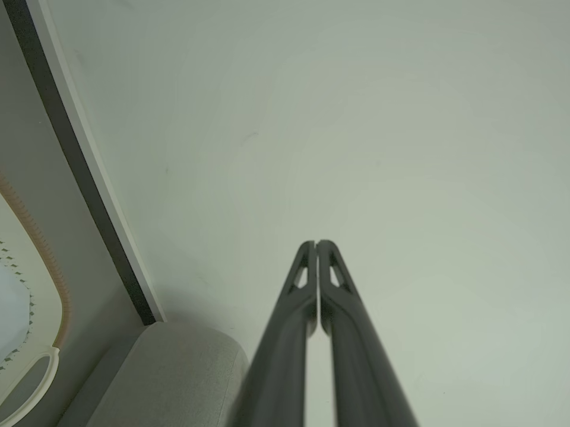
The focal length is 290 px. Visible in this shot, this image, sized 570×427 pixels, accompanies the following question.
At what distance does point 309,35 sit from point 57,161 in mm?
523

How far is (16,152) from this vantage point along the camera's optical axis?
506mm

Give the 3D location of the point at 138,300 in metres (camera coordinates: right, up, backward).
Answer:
(-0.395, -0.235, -0.800)

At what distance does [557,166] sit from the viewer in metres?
0.497

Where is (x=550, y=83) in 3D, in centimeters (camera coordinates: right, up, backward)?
(44.0, 21.9, -43.6)

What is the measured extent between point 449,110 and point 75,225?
2.496 feet

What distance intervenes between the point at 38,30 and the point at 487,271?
988 mm

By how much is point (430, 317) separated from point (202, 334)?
58.3cm

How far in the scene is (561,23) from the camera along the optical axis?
0.394m

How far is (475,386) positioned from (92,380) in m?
1.097

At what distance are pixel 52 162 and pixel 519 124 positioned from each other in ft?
2.831

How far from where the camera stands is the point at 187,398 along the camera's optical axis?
54.3 cm

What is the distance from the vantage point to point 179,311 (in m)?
0.823

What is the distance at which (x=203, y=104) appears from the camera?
52.6 cm

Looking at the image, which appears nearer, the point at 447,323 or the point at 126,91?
the point at 126,91

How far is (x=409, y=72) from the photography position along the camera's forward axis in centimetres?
46.0

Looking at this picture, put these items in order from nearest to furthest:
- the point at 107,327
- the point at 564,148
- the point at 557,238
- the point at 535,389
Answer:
the point at 564,148 → the point at 557,238 → the point at 107,327 → the point at 535,389

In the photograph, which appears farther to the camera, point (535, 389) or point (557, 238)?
point (535, 389)

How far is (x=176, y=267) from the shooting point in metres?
0.736

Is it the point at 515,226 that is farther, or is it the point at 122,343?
the point at 122,343

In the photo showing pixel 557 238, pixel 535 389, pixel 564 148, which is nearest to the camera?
pixel 564 148

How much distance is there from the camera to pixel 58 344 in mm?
407

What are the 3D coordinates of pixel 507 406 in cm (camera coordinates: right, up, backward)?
(80.3, -70.2, -92.0)
